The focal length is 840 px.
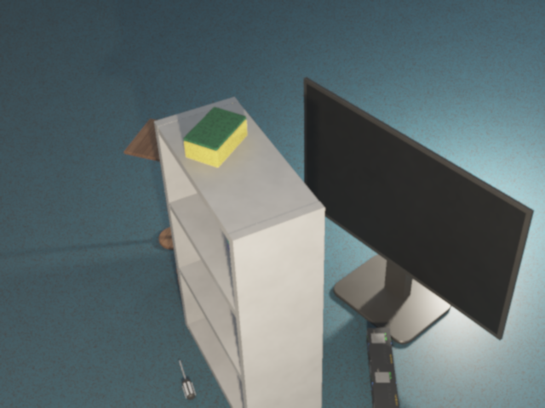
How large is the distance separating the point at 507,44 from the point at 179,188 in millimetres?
1455

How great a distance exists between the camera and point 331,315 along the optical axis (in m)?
1.802

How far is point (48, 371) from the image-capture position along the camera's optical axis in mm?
1715

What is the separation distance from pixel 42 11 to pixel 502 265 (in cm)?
193.3

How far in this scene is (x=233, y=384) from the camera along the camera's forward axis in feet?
5.439

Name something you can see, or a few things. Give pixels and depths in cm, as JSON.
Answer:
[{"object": "screwdriver", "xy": [187, 387], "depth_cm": 165.4}]

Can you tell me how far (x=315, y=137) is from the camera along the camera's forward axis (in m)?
1.753

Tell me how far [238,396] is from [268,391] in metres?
0.159

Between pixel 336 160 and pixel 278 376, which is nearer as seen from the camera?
pixel 278 376

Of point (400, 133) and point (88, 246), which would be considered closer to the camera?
point (400, 133)

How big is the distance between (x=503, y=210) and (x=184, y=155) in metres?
0.548

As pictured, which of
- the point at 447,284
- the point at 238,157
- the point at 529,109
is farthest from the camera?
the point at 529,109

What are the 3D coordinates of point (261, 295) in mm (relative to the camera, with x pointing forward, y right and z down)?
(1318, -18, 144)

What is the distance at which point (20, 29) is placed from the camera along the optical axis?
2.734m

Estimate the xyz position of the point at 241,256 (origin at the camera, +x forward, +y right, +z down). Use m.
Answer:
(1.240, -0.046, 0.078)

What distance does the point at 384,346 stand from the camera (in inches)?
66.49

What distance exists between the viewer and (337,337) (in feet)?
5.764

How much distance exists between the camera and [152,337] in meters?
1.773
